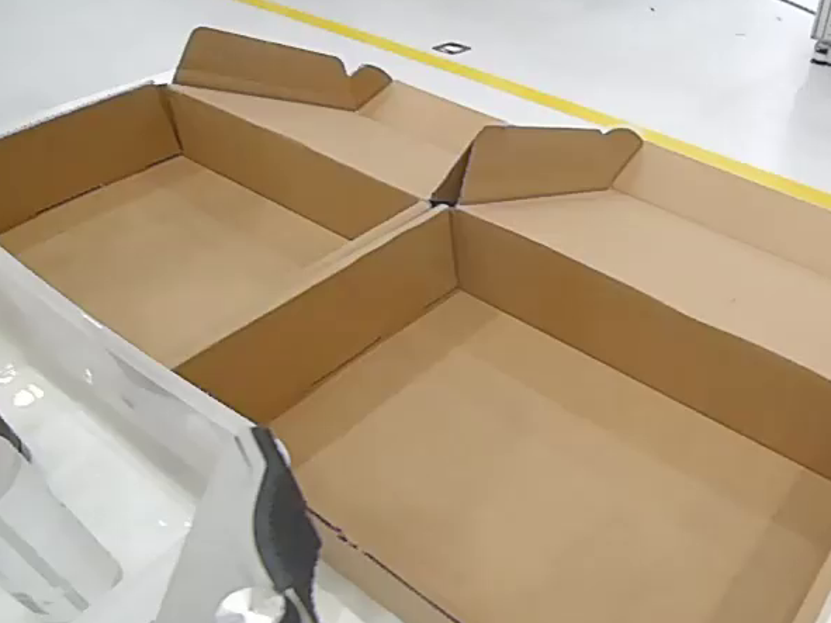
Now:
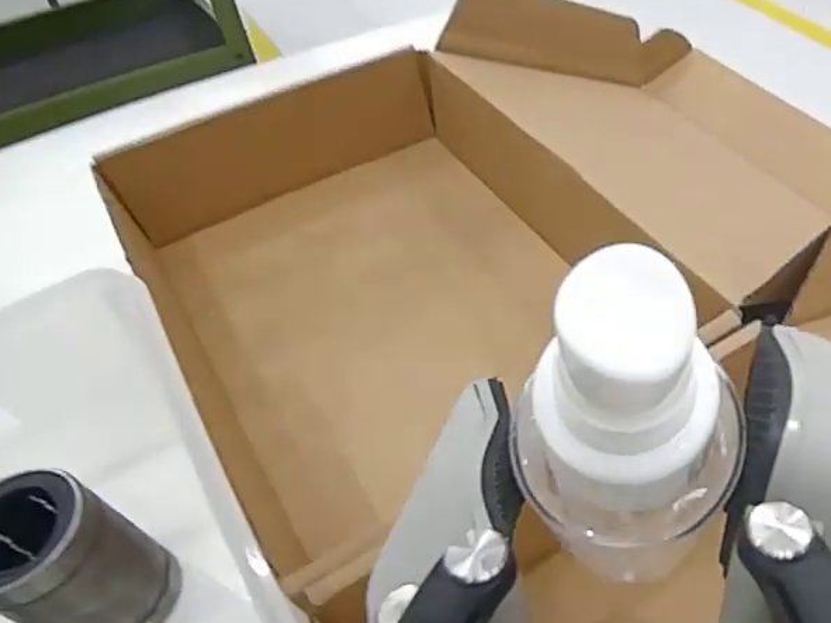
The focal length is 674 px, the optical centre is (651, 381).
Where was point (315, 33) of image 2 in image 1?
hidden
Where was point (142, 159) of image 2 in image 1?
out of view
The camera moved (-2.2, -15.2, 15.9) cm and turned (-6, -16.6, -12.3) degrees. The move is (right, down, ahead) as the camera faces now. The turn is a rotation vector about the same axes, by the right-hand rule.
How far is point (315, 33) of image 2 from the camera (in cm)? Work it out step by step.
Same point in image 1: hidden, so can't triangulate
Depth ≈ 182.2 cm
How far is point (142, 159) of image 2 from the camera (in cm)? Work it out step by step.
Same point in image 1: out of view, so can't triangulate
Depth ≈ 37.8 cm
